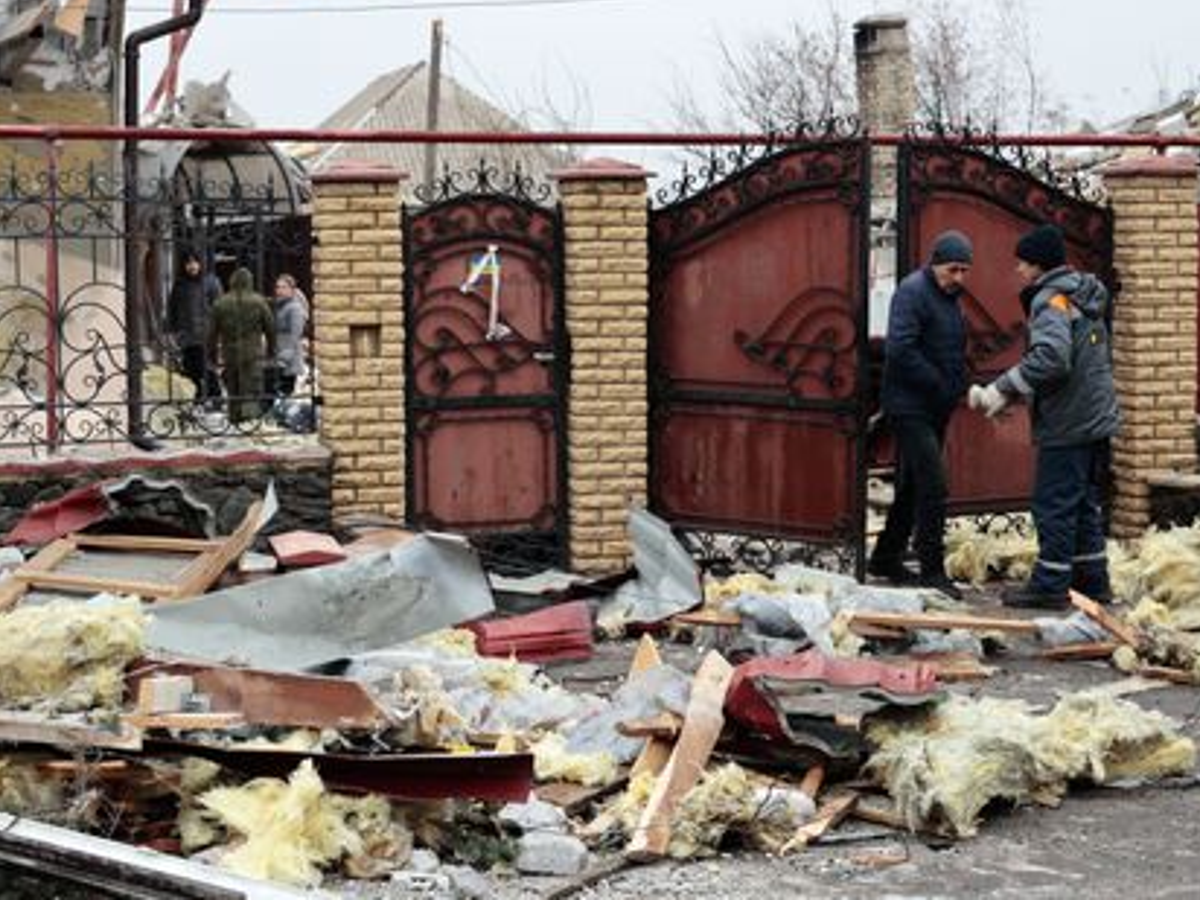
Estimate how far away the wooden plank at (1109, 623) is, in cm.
927.7
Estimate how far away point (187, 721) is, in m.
6.781
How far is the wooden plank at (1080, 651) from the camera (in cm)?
925.8
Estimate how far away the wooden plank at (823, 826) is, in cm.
673.4
